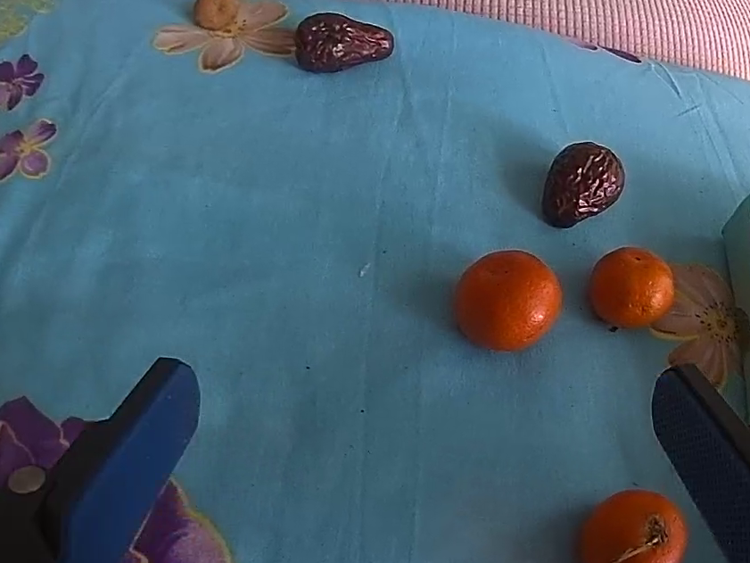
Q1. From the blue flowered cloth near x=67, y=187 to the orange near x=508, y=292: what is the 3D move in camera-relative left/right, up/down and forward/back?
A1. 0.193 m to the right, 0.038 m down, 0.026 m back.

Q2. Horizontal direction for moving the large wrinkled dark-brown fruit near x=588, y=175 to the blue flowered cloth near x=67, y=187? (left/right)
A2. Left.

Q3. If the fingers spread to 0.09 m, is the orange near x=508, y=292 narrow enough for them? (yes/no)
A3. Yes.

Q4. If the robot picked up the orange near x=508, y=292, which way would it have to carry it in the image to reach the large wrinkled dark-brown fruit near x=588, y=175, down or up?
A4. Up.

